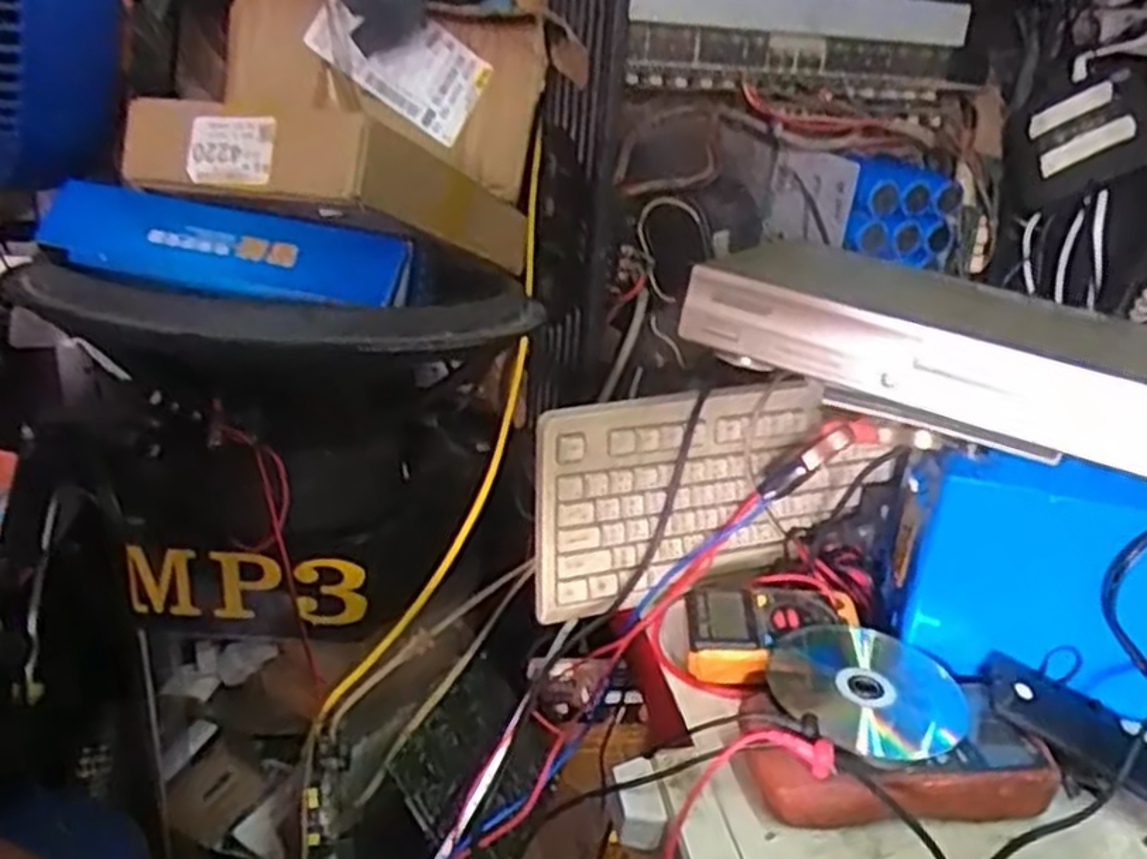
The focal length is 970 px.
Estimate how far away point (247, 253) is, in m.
0.626
